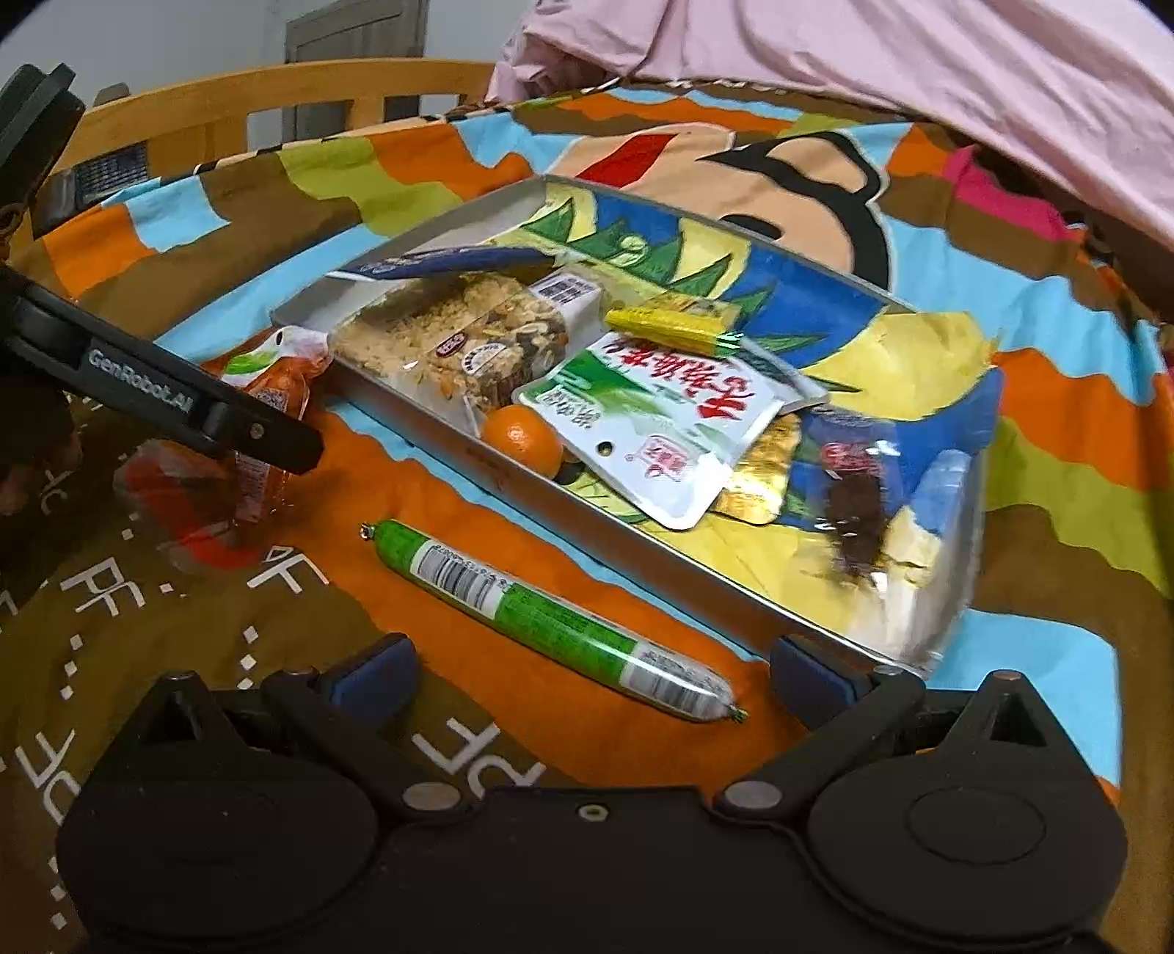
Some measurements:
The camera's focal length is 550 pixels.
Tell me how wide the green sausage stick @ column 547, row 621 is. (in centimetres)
1.8cm

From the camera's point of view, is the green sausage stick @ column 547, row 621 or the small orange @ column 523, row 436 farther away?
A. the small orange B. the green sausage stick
A. the small orange

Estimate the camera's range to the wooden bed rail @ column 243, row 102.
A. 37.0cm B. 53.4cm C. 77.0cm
A. 37.0cm

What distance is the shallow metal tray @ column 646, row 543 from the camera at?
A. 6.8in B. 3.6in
A. 6.8in

